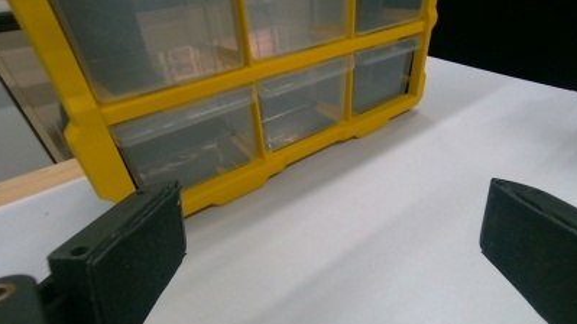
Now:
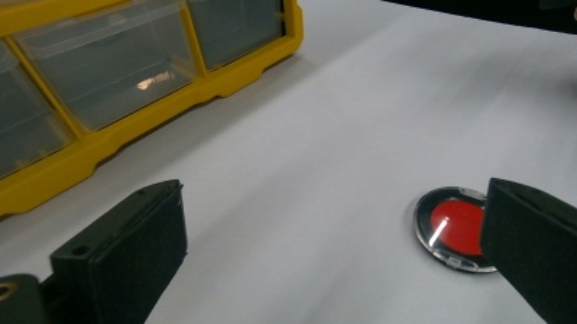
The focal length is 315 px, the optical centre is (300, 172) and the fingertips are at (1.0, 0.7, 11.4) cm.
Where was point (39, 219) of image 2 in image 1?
[230, 212]
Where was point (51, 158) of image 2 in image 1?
[242, 169]
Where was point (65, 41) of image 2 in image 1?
[282, 86]
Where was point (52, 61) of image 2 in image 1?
[267, 100]
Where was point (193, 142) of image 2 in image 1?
[337, 170]
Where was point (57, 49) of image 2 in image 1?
[276, 92]
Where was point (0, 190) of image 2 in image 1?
[212, 186]
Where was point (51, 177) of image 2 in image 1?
[241, 182]
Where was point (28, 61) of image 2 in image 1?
[258, 98]
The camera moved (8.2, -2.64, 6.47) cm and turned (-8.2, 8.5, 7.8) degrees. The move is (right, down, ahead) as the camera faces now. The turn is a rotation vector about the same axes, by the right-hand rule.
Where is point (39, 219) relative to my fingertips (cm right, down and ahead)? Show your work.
Match in image 1: (230, 212)
Lens distortion: small
With the camera's turn undone = (230, 212) rotated by (8.2, -8.5, -7.8) degrees = (183, 180)
Shift in x = 183 - 39 = 144 px
Pixels from centre = 183 - 300 = -117 px
Depth = (focal length · move right - pixels from centre · move ahead) / shift = (315 · 8.2 - (-117) · 6.47) / 144 = (2583 - (-756.99)) / 144 = 3339.99 / 144 = 23.2 cm
Right of the camera ≈ -19.4 cm
Down from the camera ≈ 3.5 cm
Offset = (right, down, depth) - fingertips = (-19.4, 3.5, 23.2) - (1.0, 0.7, 11.4) = (-20.4, 2.8, 11.8) cm
If I closed now, would that point be between the fingertips? no
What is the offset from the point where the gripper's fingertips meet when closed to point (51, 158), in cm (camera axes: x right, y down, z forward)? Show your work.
Match in image 1: (242, 169)
Lens distortion: small
With the camera's turn undone = (242, 169) rotated by (8.2, -8.5, -7.8) degrees = (188, 134)
Shift in x = 188 - 51 = 137 px
Pixels from centre = 188 - 300 = -112 px
Depth = (focal length · move right - pixels from centre · move ahead) / shift = (315 · 8.2 - (-112) · 6.47) / 137 = (2583 - (-724.64)) / 137 = 3307.64 / 137 = 24.1 cm
Right of the camera ≈ -19.3 cm
Down from the camera ≈ -1.1 cm
Offset = (right, down, depth) - fingertips = (-19.3, -1.1, 24.1) - (1.0, 0.7, 11.4) = (-20.3, -1.8, 12.7) cm
If I closed now, would that point be between the fingertips? no
